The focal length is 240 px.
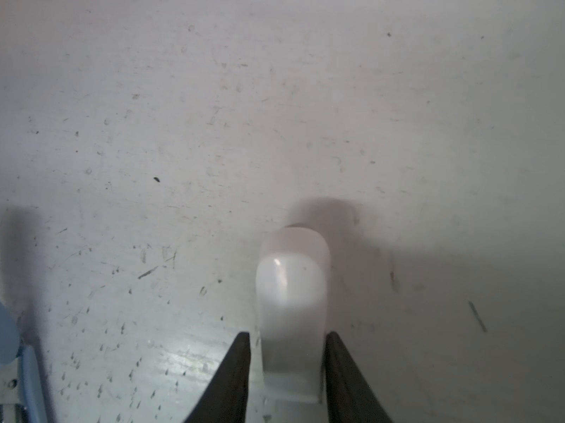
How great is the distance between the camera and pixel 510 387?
96mm

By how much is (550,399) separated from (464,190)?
0.276 ft

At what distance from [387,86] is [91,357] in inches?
7.83

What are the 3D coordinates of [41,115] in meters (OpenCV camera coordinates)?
(-0.148, -0.055, 0.148)

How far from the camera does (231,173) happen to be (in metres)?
0.125

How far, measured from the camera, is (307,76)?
0.127 metres

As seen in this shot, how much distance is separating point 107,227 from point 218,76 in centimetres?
9.9

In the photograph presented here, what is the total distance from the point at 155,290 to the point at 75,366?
0.177ft

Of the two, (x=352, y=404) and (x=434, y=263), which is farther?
(x=434, y=263)

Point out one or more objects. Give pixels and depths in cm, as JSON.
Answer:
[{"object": "small white stapler", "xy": [291, 293], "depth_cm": 7.9}]

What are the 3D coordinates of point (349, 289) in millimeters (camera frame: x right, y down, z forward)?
(31, 34, 110)

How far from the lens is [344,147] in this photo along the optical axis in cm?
11.9

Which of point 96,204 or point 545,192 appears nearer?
point 545,192

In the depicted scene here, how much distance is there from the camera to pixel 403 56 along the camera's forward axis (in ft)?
0.397

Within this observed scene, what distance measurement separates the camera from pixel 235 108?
0.130 meters

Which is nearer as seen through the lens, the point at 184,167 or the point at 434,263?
the point at 434,263

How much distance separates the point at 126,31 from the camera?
5.83 inches

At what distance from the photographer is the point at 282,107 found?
0.415ft
